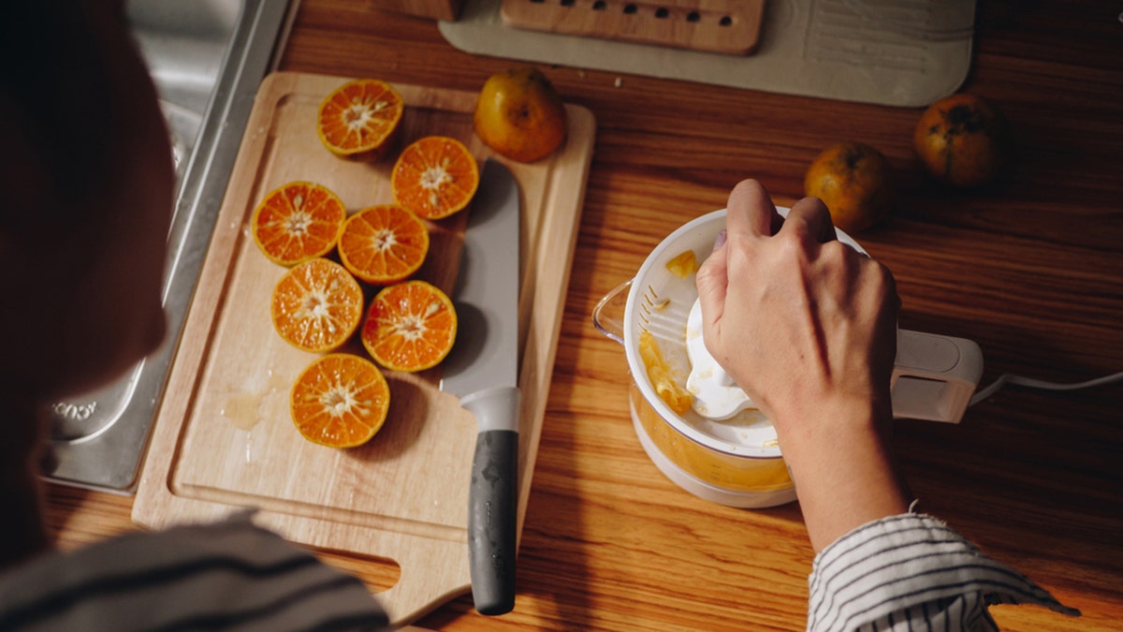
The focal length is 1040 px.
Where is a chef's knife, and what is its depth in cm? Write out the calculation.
Position in the image: (490, 378)
Endpoints: (490, 162), (490, 610)
Size in the image = 610 − 162 = 448 px
Physical size ≈ 29.8 cm
Distance from the camera = focal length × physical size / size in the image = 1040 × 29.8 / 448 = 69.2 cm
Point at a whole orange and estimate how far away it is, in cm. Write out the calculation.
Position in the image: (962, 140)
Endpoints: (913, 132), (1009, 150)
Size in the image = √((1009 − 913)² + (150 − 132)²) = 98 px
Physical size ≈ 6.6 cm
Distance from the camera = focal length × physical size / size in the image = 1040 × 6.6 / 98 = 70.0 cm
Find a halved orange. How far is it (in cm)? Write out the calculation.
Position in the image: (339, 401)
Endpoints: (292, 416), (388, 386)
Size in the image = √((388 − 292)² + (416 − 386)²) = 101 px
Physical size ≈ 6.6 cm
Distance from the camera = focal length × physical size / size in the image = 1040 × 6.6 / 101 = 68.0 cm
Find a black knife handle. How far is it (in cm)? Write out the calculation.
Position in the image: (493, 520)
Endpoints: (490, 614), (495, 430)
Size in the image = √((495 − 490)² + (614 − 430)²) = 184 px
Physical size ≈ 11.3 cm
Distance from the camera = focal length × physical size / size in the image = 1040 × 11.3 / 184 = 63.9 cm
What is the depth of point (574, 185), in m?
0.74
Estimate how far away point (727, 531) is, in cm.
66.1
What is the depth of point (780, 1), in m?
0.80
